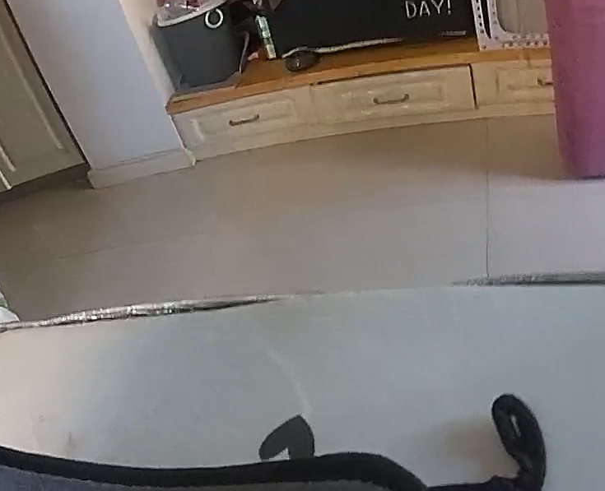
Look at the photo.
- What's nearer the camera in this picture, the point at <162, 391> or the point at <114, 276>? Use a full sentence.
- Of the point at <162, 391> and the point at <114, 276>, nearest the camera position is the point at <162, 391>.
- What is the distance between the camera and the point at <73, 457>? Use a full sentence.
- The z-distance from the camera to the point at <73, 457> is 0.31 m.
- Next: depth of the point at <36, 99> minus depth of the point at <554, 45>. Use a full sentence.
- The front-to-back separation from the point at <554, 45> back to the point at <36, 99> is 0.76 m.
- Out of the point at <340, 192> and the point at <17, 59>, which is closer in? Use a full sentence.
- In the depth comparison of the point at <340, 192> and the point at <17, 59>, the closer one is the point at <340, 192>.
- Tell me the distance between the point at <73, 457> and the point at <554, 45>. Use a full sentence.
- Between the point at <73, 457> and the point at <554, 45>, the distance is 1.40 m.
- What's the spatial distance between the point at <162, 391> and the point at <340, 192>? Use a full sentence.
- Measured point to point, the point at <162, 391> and the point at <340, 192> are 1.42 m apart.
